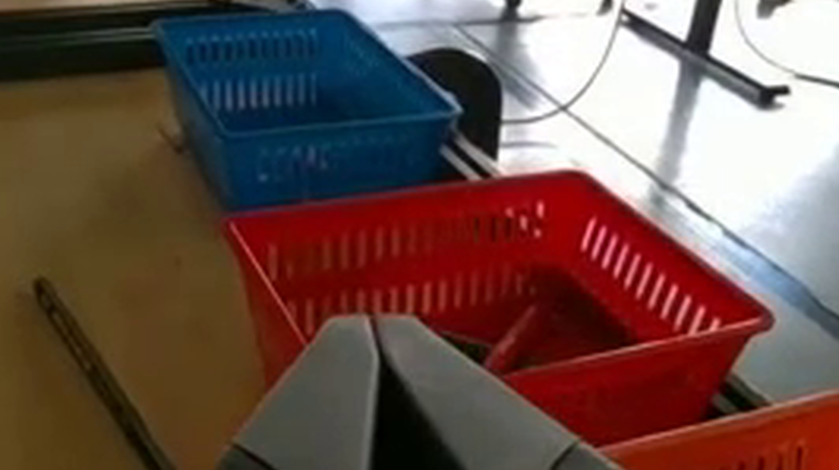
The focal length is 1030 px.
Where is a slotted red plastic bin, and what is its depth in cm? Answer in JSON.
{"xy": [522, 257], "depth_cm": 41.2}
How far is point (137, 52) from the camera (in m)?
0.640
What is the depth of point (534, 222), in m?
0.409
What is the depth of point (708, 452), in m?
0.273
